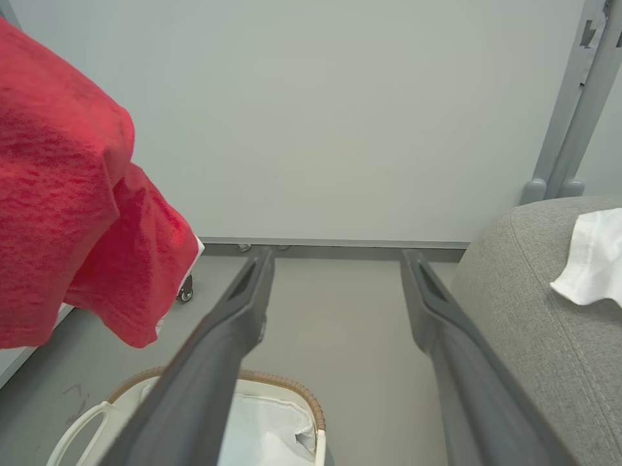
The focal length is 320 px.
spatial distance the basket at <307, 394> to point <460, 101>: 51.9 centimeters.
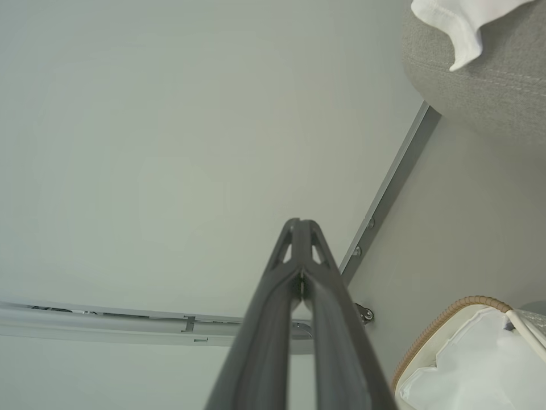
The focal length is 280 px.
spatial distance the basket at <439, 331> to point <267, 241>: 46.2 centimeters.
